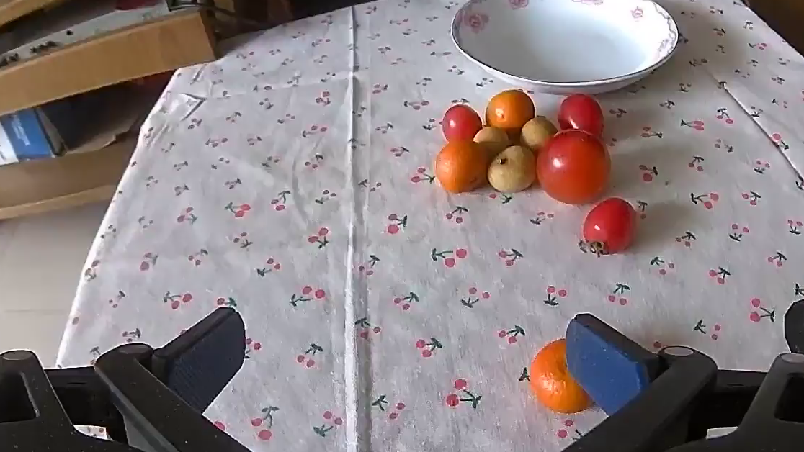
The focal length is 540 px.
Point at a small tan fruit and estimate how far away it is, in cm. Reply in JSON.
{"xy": [511, 172], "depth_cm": 30.7}
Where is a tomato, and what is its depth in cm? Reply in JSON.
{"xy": [572, 162], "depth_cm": 28.8}
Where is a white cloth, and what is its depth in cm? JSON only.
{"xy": [395, 305], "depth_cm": 27.4}
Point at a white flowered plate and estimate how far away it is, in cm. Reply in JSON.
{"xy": [547, 35], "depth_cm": 44.2}
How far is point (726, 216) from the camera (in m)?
0.28
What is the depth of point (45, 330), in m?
0.62
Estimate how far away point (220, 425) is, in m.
0.23
